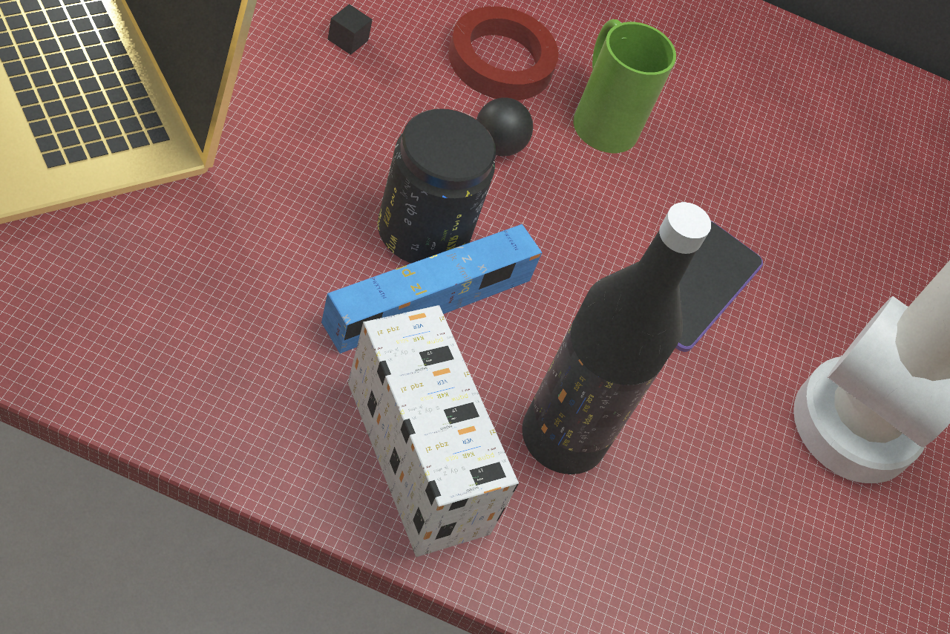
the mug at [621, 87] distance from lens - 117.2 centimeters
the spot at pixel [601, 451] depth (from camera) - 100.4 centimeters
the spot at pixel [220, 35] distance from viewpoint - 102.0 centimeters
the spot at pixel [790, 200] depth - 126.4 centimeters
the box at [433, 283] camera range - 104.8 centimeters
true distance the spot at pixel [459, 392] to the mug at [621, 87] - 39.6 centimeters
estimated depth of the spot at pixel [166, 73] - 113.8 centimeters
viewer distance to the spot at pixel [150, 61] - 116.4 centimeters
